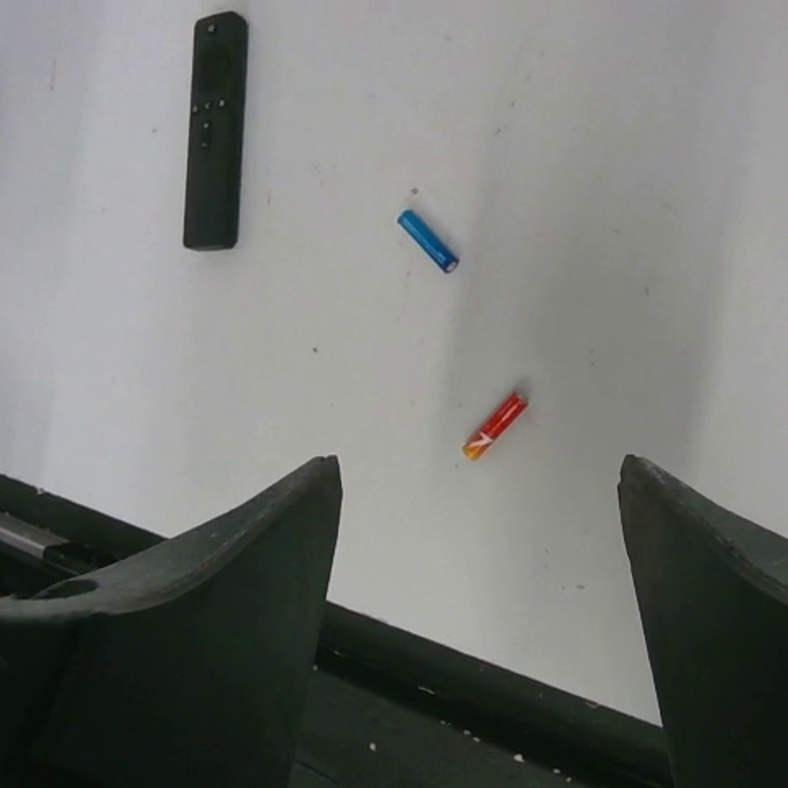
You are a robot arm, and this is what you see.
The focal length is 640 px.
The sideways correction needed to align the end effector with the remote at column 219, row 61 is 16.8 cm left.
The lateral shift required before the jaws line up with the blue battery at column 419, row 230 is 3.4 cm left.
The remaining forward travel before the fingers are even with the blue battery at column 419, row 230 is 21.4 cm.
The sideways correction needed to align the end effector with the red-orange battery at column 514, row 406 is 1.7 cm right.
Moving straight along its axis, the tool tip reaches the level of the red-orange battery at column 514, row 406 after 12.6 cm.
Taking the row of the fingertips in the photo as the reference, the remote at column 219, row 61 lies above it.
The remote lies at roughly 40.7 cm from the camera.
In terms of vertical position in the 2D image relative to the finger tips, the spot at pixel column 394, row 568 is further down.
